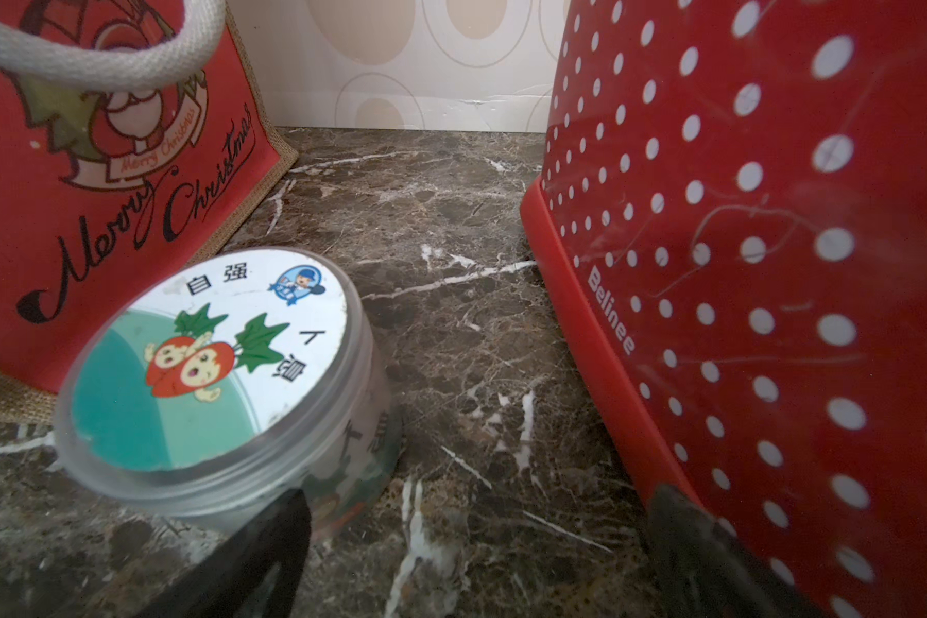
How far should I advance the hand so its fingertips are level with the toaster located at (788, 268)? about 1.4 centimeters
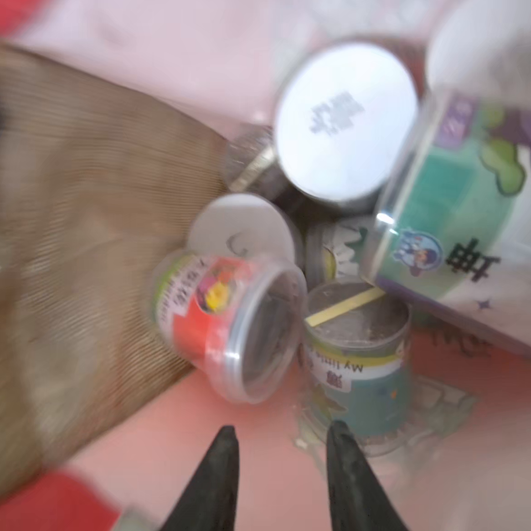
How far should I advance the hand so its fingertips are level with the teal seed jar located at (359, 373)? about 3.8 centimeters
